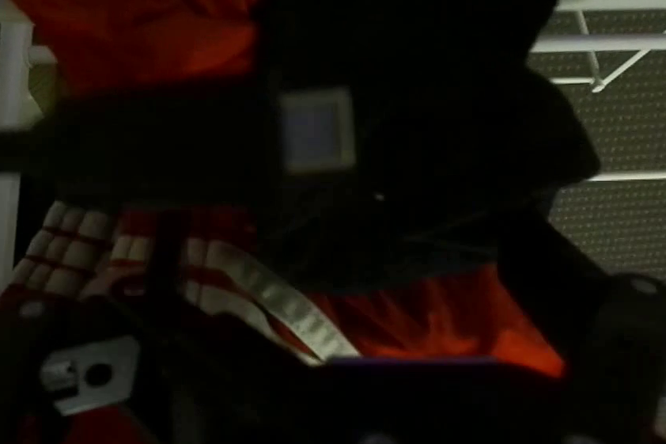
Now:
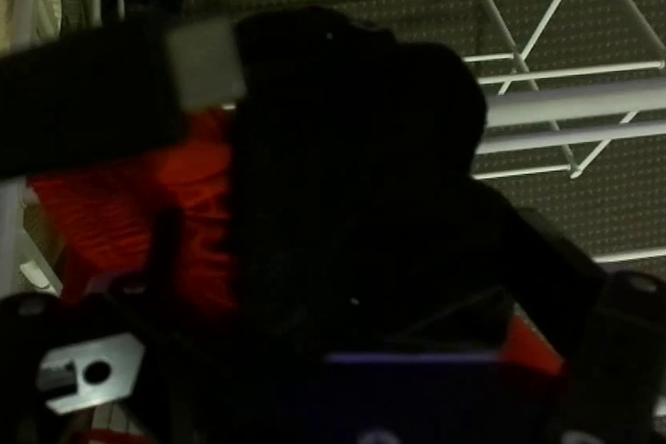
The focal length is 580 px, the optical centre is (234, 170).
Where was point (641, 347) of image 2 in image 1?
on the gripper
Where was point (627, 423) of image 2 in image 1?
on the gripper
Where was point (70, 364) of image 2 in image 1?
on the gripper
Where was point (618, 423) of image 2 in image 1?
on the gripper
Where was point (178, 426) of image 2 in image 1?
on the gripper
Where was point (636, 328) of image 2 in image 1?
on the gripper
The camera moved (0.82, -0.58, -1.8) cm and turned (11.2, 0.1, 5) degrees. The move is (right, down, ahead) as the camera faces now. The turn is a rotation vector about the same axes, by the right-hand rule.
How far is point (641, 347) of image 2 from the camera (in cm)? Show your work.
Same point in image 1: it moves with the camera, so can't triangulate
Estimated depth ≈ 9.1 cm
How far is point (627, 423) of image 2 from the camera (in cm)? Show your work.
Same point in image 1: it moves with the camera, so can't triangulate
Estimated depth ≈ 7.2 cm
